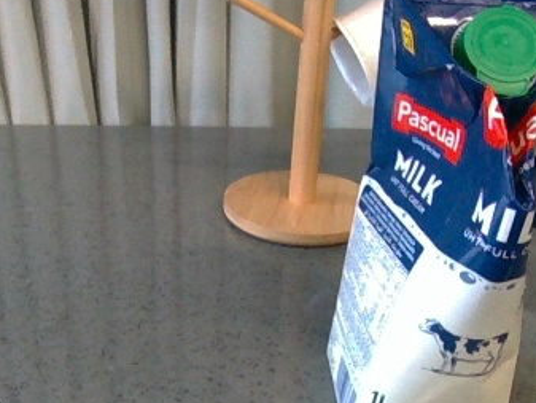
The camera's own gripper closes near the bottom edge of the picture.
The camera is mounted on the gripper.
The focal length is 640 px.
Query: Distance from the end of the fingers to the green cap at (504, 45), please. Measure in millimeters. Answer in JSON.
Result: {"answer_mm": 185}
